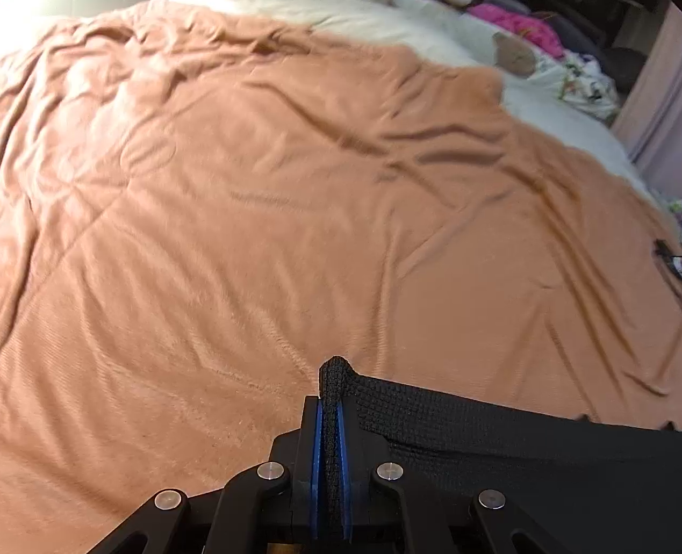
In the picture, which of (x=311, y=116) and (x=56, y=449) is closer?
(x=56, y=449)

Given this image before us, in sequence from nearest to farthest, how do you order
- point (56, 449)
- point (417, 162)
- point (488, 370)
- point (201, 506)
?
point (201, 506) → point (56, 449) → point (488, 370) → point (417, 162)

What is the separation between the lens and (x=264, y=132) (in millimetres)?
285

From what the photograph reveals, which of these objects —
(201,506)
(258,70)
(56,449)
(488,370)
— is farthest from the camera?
(258,70)

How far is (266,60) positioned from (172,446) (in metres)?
0.51

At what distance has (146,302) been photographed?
174mm

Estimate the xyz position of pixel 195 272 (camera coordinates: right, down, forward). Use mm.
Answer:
(-91, -5, 194)

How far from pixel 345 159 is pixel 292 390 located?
0.21m

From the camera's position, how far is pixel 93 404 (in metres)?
0.13

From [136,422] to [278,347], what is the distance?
0.285ft

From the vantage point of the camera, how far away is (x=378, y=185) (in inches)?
10.83

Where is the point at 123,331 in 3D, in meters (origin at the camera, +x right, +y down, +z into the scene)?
(-0.124, 0.028, 0.159)

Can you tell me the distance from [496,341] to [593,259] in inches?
7.58

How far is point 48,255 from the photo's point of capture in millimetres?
174

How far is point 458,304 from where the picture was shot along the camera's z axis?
0.22 metres

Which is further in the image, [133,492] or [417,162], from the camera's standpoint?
[417,162]

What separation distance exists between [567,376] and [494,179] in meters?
0.21

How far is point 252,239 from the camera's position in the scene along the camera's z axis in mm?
220

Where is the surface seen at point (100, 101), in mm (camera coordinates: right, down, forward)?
(-267, -214, 265)

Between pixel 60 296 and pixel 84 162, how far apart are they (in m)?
0.16

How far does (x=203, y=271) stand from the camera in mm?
197

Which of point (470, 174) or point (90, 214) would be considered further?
point (470, 174)

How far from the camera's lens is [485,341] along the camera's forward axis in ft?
0.68
